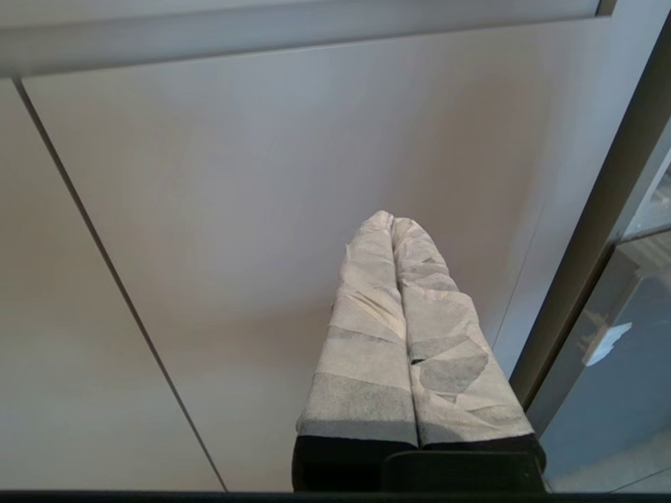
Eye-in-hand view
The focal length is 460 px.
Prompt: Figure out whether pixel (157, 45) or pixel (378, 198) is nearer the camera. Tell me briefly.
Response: Pixel (157, 45) is nearer the lens.

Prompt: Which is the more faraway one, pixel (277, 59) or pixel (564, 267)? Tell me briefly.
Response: It's pixel (564, 267).

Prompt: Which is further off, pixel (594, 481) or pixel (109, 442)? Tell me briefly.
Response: pixel (594, 481)

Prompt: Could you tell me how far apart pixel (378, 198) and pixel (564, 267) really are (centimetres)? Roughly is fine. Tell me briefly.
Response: About 37 centimetres apart.

